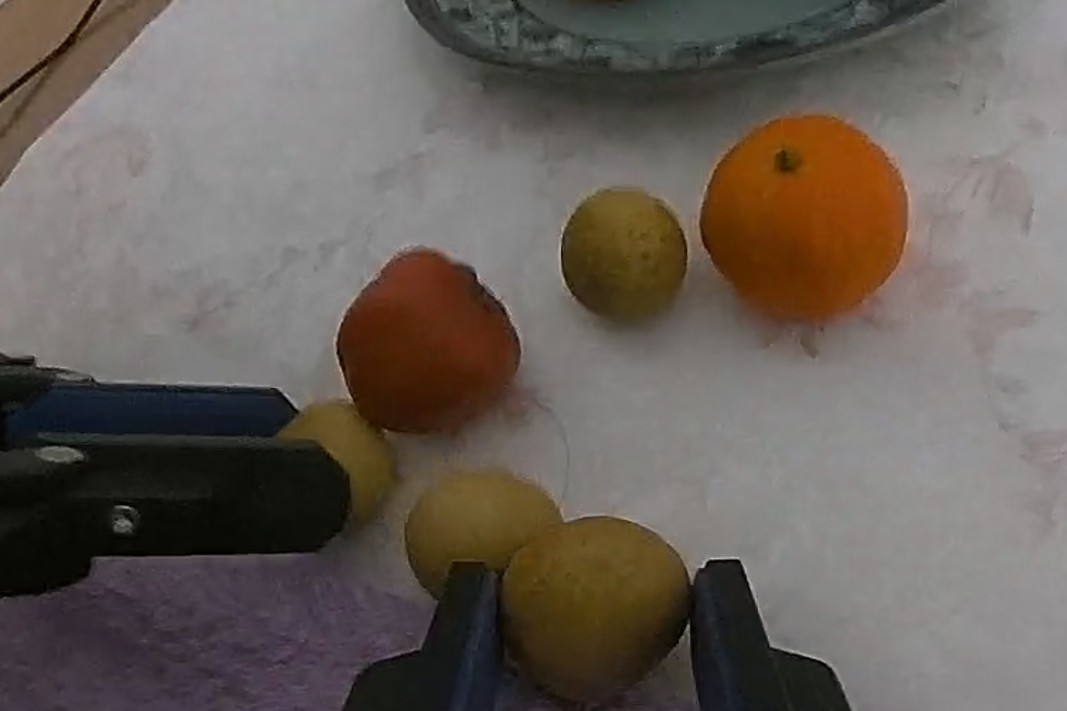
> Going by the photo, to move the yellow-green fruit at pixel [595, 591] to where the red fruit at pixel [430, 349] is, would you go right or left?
left
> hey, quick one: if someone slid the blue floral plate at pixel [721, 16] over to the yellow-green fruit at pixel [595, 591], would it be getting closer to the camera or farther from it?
closer
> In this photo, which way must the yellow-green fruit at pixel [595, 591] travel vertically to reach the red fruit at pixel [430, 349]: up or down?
up
